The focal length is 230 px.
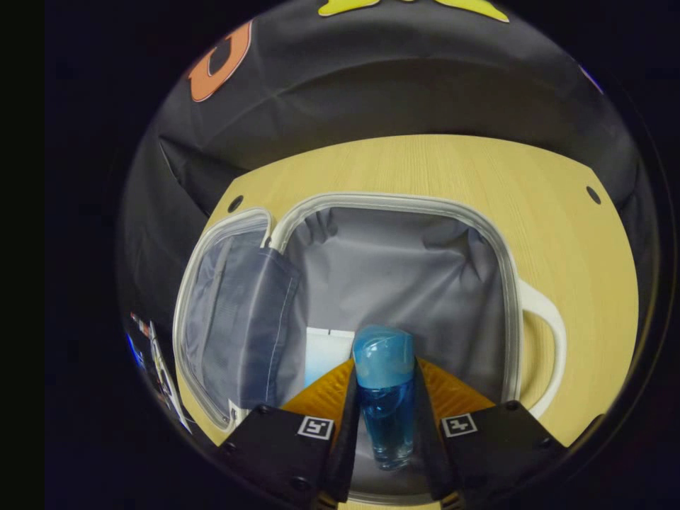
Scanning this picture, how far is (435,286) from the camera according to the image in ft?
0.645

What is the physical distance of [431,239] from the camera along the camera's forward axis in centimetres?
19.4

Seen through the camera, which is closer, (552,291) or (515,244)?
(552,291)

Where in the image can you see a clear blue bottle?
(382,397)

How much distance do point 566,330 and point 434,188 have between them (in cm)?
27.3

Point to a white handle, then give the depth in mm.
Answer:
(544, 355), 125 mm

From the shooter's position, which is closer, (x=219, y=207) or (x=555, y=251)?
(x=555, y=251)

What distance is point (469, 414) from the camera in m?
0.053

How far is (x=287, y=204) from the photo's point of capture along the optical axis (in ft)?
1.225

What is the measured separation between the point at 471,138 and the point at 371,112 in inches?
8.62

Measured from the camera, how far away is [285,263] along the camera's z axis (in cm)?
21.6

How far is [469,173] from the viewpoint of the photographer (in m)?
0.276

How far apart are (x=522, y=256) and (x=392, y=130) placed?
40.0cm

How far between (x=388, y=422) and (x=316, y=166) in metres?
0.454

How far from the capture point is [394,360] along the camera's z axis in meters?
0.109

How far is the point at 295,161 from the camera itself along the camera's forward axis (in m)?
0.460

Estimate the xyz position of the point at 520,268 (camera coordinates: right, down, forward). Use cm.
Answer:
(19.3, 1.7, 18.1)

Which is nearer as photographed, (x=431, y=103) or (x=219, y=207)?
(x=431, y=103)

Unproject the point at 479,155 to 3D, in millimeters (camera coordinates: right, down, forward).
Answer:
(228, -200, 289)
